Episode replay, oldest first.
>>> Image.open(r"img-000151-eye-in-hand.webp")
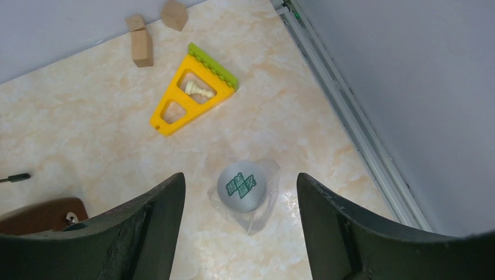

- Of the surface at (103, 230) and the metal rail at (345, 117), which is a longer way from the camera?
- Of the surface at (103, 230) and the metal rail at (345, 117), the one farther from the camera is the metal rail at (345, 117).
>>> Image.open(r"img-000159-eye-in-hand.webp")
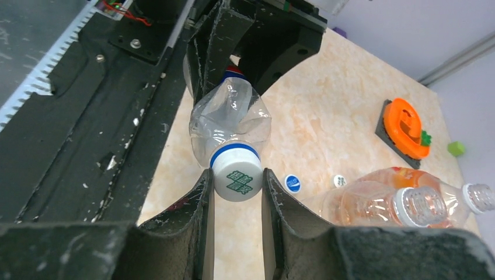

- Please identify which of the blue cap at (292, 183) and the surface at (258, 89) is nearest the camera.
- Between the blue cap at (292, 183) and the surface at (258, 89), the one more in the foreground is the surface at (258, 89).
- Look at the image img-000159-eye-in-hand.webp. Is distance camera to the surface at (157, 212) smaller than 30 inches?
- Yep.
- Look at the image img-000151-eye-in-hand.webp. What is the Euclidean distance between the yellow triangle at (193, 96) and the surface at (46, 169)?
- Going straight from the yellow triangle at (193, 96) to the surface at (46, 169) covers 9.7 inches.
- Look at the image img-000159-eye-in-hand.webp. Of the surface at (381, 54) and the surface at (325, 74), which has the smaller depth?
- Of the two, the surface at (381, 54) and the surface at (325, 74), the one nearest the camera is the surface at (325, 74).
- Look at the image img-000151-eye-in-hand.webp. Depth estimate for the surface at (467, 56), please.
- The surface at (467, 56) appears at a camera distance of 9.1 inches.
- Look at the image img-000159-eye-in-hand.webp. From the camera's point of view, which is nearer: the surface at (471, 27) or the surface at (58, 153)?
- In the depth comparison of the surface at (471, 27) and the surface at (58, 153), the closer one is the surface at (58, 153).
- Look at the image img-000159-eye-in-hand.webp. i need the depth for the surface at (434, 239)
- In camera coordinates, the surface at (434, 239) has a depth of 1.3 inches.
